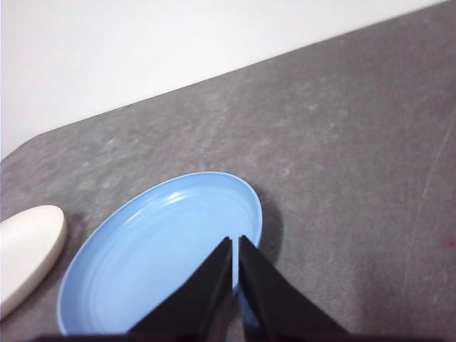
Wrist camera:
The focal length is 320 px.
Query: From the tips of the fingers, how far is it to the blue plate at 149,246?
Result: 0.234 metres.
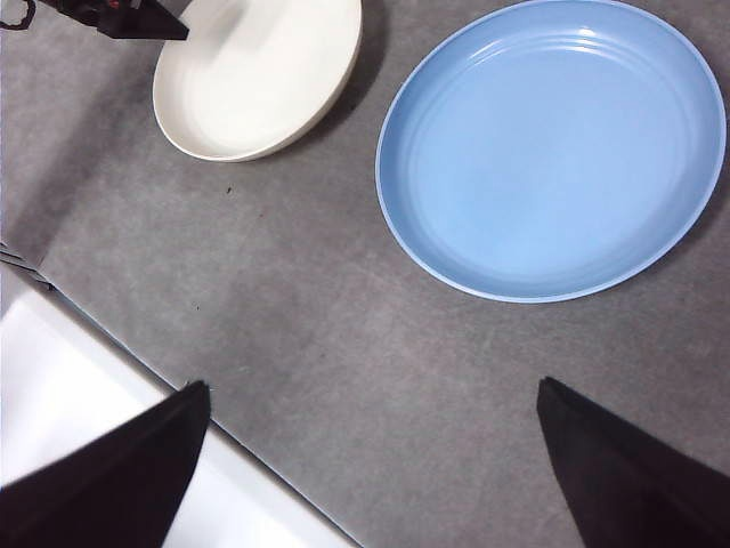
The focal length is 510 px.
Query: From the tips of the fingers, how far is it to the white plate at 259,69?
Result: 0.390 metres.
